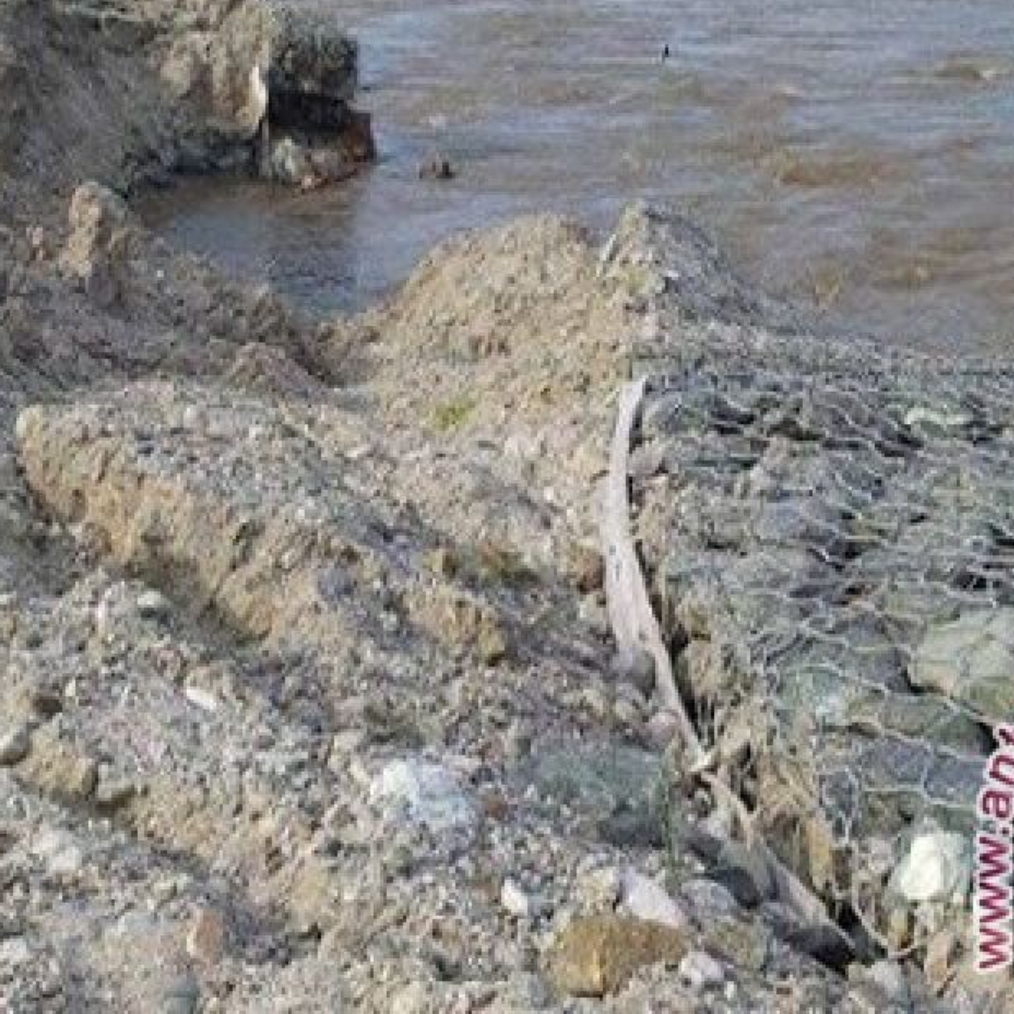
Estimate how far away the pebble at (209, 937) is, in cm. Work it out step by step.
Opposite edges: (206, 906), (206, 962)
True size ≈ 10.8 cm
Size in the image = 962 - 906 = 56 px
Focal length ≈ 1770 px
Depth = focal length · true size / size in the image = 1770 · 10.8 / 56 = 341.4 cm
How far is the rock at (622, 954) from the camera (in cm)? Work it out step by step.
Opposite edges: (545, 953), (684, 953)
True size ≈ 26.3 cm
Size in the image = 684 - 545 = 139 px
Depth = focal length · true size / size in the image = 1770 · 26.3 / 139 = 334.9 cm
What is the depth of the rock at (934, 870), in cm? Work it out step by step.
Opposite edges: (891, 875), (967, 875)
True size ≈ 16.9 cm
Size in the image = 967 - 891 = 76 px
Depth = focal length · true size / size in the image = 1770 · 16.9 / 76 = 393.6 cm
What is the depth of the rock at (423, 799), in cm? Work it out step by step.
Opposite edges: (376, 771), (476, 820)
True size ≈ 24.6 cm
Size in the image = √((476 - 376)² + (820 - 771)²) = 111 px
Depth = focal length · true size / size in the image = 1770 · 24.6 / 111 = 392.3 cm
